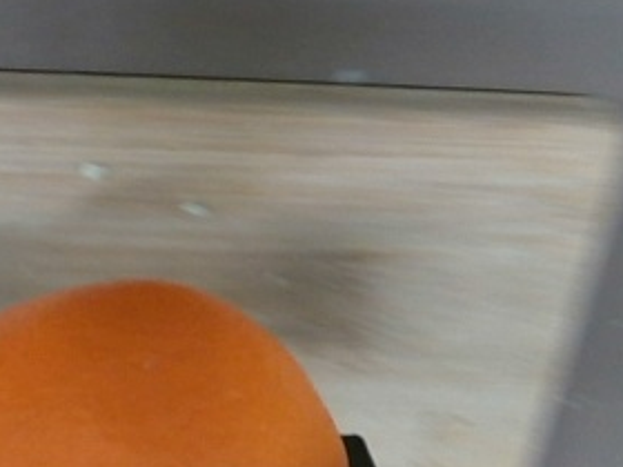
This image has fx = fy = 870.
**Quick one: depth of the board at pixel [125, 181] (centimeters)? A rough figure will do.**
about 19 cm

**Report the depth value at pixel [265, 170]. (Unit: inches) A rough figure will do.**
about 7 in

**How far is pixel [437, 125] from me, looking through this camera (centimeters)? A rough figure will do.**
about 19 cm

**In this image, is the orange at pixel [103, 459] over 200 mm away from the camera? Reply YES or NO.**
NO

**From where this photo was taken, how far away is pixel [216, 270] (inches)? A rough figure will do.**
about 8 in

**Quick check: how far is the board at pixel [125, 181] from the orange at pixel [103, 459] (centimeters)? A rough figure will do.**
about 9 cm

